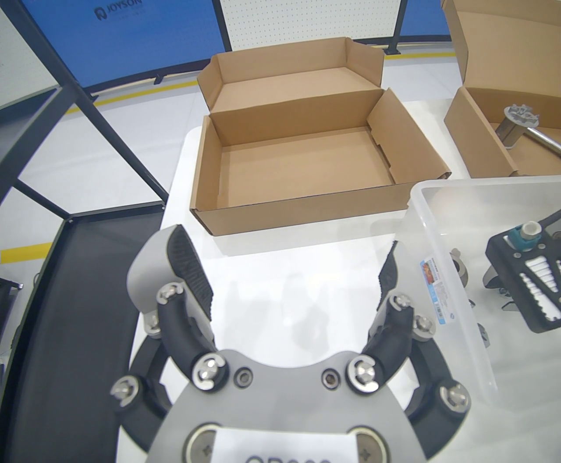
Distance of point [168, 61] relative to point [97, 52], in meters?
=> ~0.56 m
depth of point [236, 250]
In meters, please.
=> ~0.30 m
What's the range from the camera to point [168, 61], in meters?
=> ~1.62 m
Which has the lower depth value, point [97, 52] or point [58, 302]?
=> Point [58, 302]
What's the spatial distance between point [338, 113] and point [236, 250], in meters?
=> ~0.30 m
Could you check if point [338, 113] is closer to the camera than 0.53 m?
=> Yes
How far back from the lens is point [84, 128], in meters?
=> ~1.50 m
